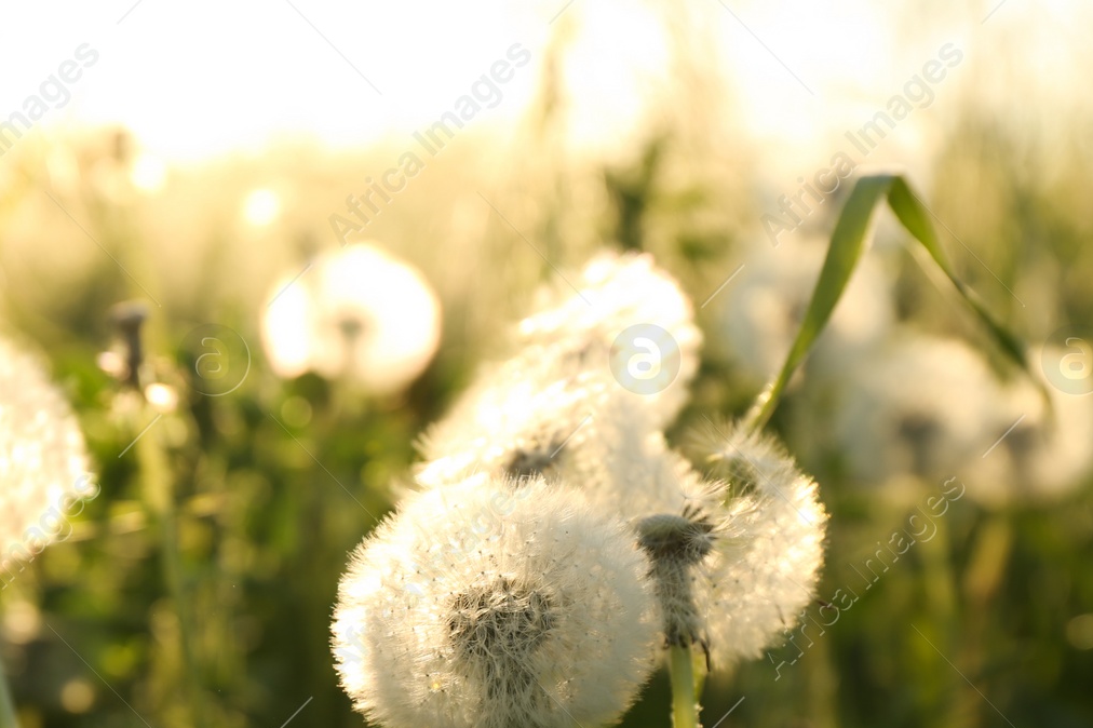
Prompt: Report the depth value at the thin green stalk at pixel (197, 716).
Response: Approximately 38.1 centimeters.

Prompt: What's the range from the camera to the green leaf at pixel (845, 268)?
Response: Approximately 27.2 centimeters.

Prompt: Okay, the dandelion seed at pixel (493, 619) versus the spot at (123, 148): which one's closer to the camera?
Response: Closer: the dandelion seed at pixel (493, 619)

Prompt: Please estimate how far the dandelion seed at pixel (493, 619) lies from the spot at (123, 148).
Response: Roughly 26.2 centimeters in a straight line.

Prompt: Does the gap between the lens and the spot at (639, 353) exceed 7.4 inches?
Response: yep

